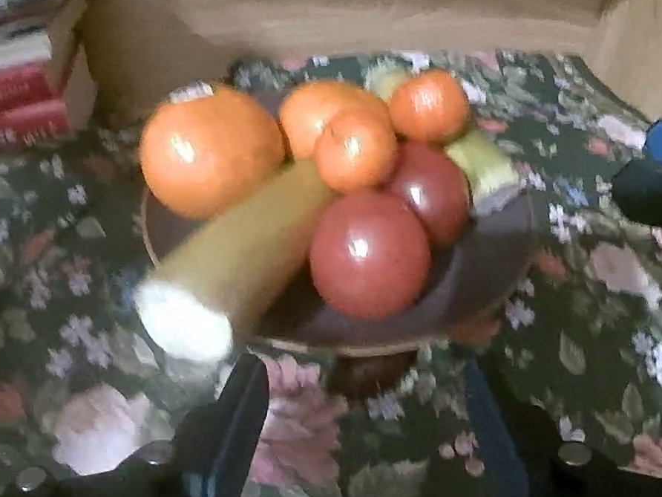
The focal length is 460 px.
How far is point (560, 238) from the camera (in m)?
0.241
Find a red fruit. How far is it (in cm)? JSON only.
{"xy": [369, 249], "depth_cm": 15.8}
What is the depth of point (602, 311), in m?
0.203
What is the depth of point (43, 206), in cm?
19.8
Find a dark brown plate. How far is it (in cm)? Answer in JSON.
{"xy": [473, 276], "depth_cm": 19.9}
